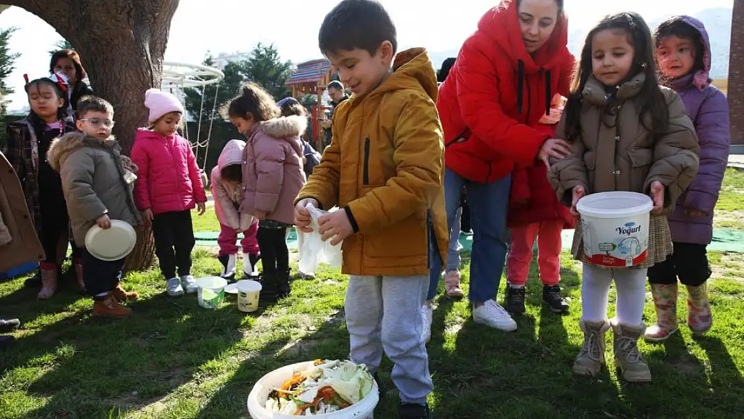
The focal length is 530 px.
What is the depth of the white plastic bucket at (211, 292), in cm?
389.1
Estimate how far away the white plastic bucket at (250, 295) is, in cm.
373.8
